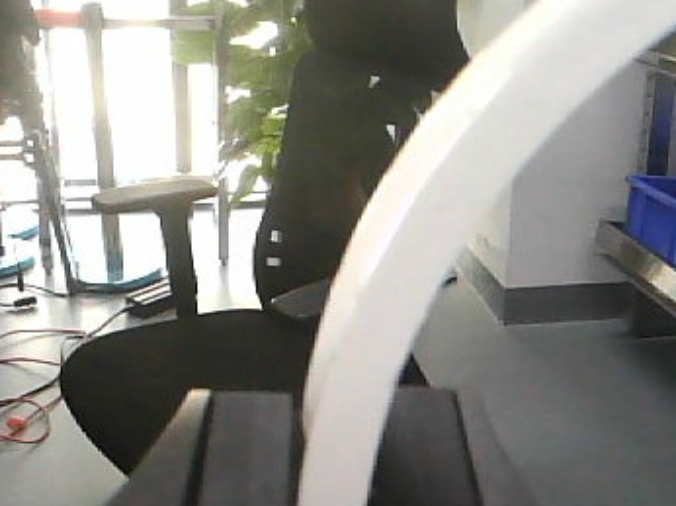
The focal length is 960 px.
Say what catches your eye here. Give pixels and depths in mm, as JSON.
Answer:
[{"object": "thin white plastic PVC pipe", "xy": [571, 28], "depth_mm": 82}]

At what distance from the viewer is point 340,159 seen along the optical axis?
169.0cm

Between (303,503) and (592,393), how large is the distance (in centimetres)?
238.0

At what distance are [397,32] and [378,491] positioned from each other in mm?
1517

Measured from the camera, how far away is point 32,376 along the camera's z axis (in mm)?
2387

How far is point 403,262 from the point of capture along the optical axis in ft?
0.28

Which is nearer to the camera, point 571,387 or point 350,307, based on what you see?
point 350,307

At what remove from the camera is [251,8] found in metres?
2.80

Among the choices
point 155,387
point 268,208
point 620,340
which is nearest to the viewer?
point 155,387

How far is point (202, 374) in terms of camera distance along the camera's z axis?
63.39 inches

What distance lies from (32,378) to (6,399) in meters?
0.11

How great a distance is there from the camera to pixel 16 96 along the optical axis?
2.07 metres

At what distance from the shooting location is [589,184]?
252.4 cm

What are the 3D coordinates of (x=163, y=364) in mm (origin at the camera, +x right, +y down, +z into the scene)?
(-295, 187, 1641)

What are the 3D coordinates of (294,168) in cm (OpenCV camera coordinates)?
(-8.1, -15.6, 177.3)

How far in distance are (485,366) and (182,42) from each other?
1.33m

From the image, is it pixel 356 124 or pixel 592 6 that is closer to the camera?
pixel 592 6

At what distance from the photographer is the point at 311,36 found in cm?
173.3
